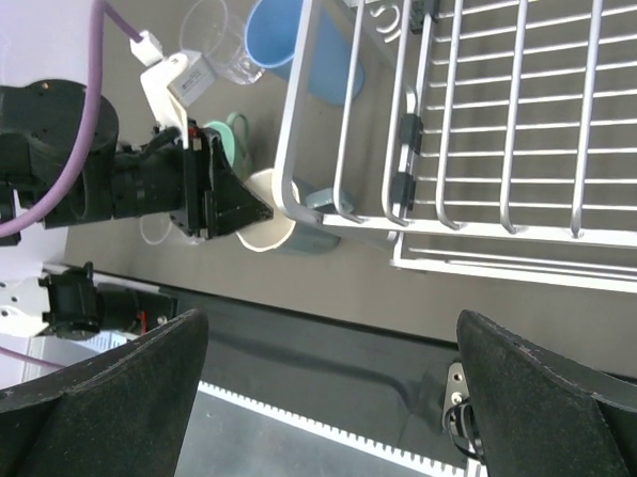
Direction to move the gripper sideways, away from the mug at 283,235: right.
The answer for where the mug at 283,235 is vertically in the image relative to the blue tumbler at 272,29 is down.
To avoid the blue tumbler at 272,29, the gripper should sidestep right.
